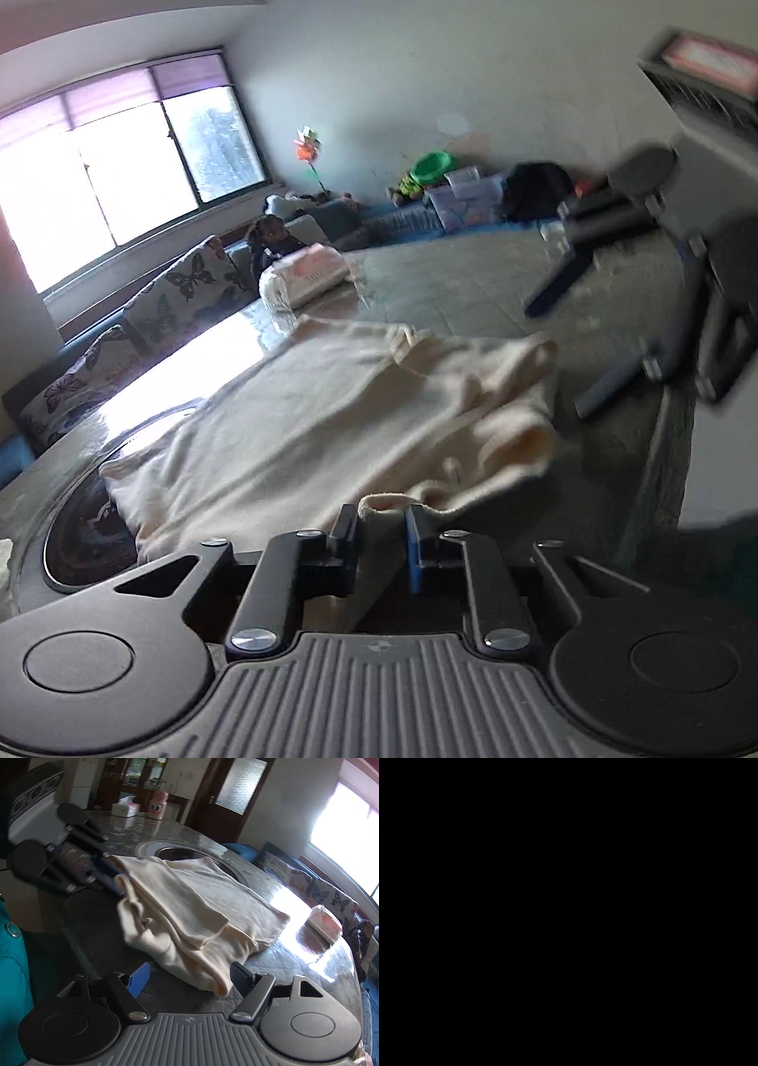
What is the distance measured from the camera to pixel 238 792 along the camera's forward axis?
2.000m

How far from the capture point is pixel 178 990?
170mm

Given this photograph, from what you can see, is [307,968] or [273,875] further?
[273,875]

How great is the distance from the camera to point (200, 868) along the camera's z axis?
0.419 metres

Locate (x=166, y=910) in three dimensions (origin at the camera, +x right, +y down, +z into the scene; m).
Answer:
(-0.029, -0.014, 0.221)

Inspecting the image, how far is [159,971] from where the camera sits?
7.05 inches

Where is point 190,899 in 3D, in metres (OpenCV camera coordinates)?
(0.002, -0.035, 0.270)

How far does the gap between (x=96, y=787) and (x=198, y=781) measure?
279.6 centimetres

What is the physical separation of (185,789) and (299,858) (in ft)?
6.166

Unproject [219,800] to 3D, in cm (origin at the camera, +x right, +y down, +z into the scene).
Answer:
(45.8, -184.9, 219.7)

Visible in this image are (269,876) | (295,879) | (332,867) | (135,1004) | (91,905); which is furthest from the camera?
(332,867)

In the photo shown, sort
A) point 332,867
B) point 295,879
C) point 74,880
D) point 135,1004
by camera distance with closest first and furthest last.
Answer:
point 135,1004 → point 74,880 → point 295,879 → point 332,867

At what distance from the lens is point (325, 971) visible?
29.1cm

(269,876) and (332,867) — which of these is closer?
(269,876)

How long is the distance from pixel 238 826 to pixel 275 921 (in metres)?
2.215

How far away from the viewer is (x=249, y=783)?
184.3 cm

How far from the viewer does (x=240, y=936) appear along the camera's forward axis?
0.786 ft

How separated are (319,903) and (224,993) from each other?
188.0 centimetres

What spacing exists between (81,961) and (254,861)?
6.309ft

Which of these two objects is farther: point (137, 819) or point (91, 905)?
point (137, 819)

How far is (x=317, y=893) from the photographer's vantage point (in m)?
1.478

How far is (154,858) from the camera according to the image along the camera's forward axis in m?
0.323

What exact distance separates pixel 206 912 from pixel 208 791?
2.696 meters
